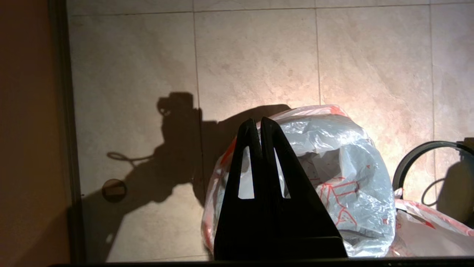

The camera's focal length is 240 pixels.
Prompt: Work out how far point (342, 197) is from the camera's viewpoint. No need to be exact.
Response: That's 363 mm.

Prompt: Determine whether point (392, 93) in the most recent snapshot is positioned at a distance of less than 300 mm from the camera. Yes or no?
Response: no

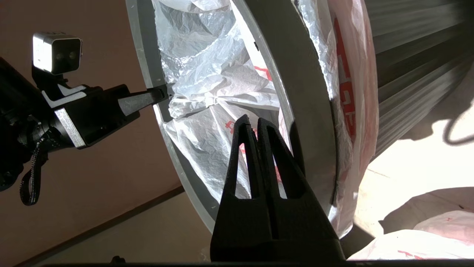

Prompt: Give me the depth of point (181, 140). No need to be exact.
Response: About 298 mm.

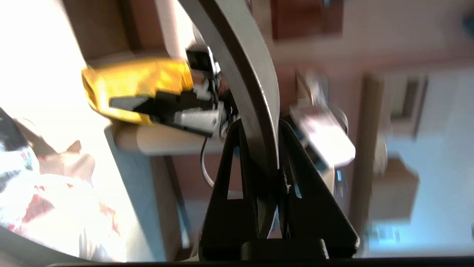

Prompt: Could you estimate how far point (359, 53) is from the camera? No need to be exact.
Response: Estimated at 1059 mm.

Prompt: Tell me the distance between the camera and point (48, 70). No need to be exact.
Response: Approximately 707 mm.

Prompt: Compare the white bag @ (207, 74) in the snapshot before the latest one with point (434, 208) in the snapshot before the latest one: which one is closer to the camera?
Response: the white bag @ (207, 74) in the snapshot before the latest one

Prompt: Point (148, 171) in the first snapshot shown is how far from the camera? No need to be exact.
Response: Roughly 598 mm.

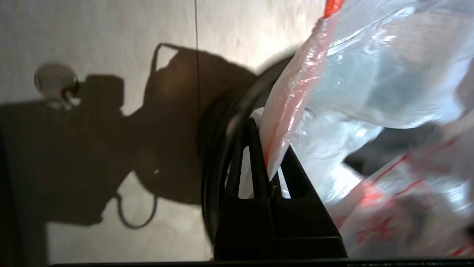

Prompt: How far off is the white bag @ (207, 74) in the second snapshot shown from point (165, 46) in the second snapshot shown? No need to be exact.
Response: approx 61 mm

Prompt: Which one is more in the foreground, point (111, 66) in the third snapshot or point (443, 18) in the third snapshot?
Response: Looks like point (111, 66) in the third snapshot.

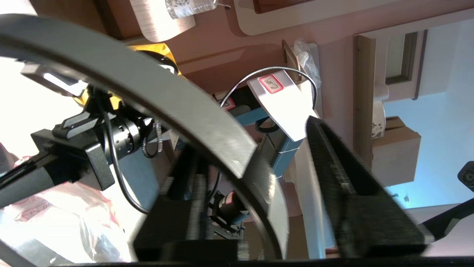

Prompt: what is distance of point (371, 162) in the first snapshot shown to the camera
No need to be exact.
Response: Around 336 mm.

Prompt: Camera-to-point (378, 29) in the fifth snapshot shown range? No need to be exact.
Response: Point (378, 29) in the fifth snapshot shown sits about 1029 mm away.

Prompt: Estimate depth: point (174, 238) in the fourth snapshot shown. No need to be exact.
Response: The camera is 471 mm from point (174, 238) in the fourth snapshot shown.

